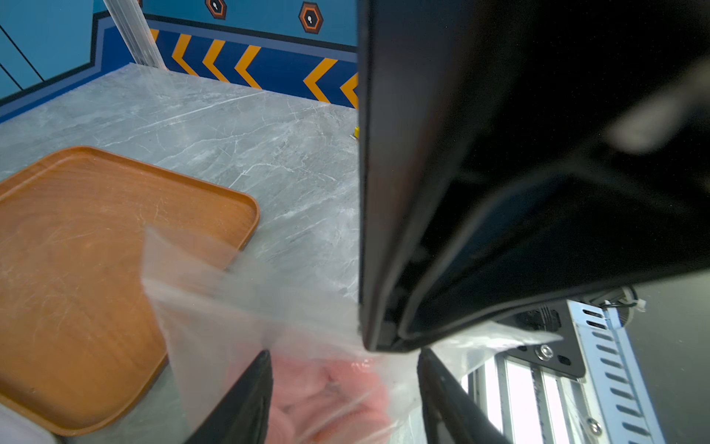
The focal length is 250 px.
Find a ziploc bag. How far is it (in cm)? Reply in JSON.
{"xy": [319, 401], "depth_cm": 18.5}
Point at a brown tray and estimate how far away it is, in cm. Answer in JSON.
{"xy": [82, 346], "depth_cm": 20.4}
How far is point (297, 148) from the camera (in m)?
0.383
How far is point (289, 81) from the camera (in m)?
0.538
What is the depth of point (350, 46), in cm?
45.7
